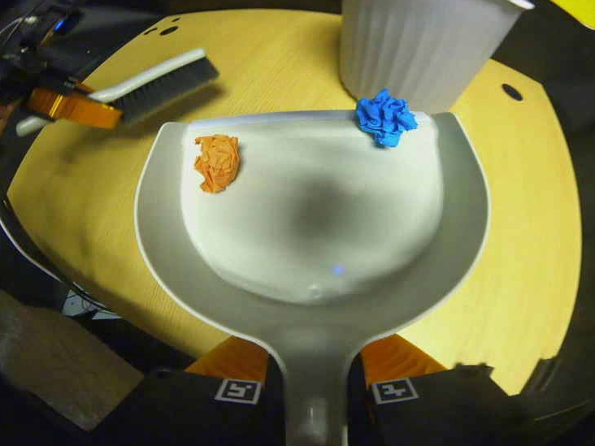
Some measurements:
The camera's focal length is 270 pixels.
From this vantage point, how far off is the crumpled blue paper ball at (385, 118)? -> about 0.158 m
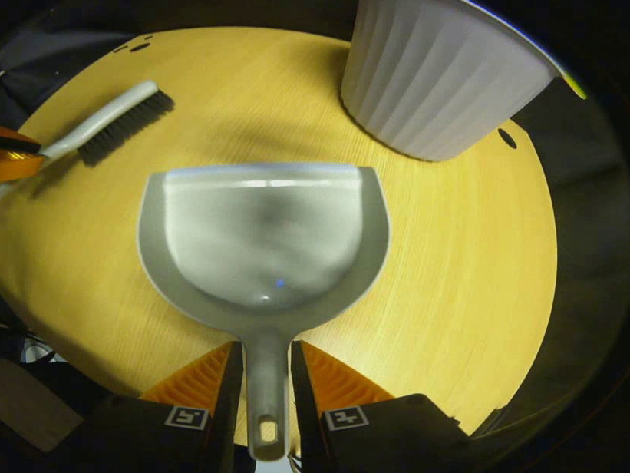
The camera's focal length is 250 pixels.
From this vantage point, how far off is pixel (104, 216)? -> about 0.174 m
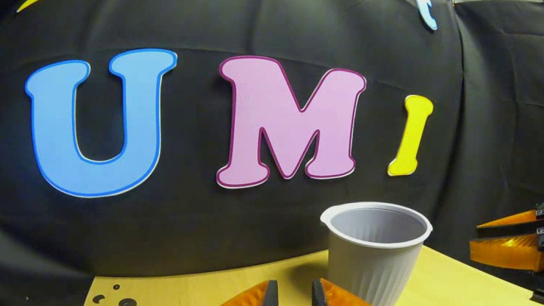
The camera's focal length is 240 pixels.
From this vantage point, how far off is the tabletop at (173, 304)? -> about 0.401 m
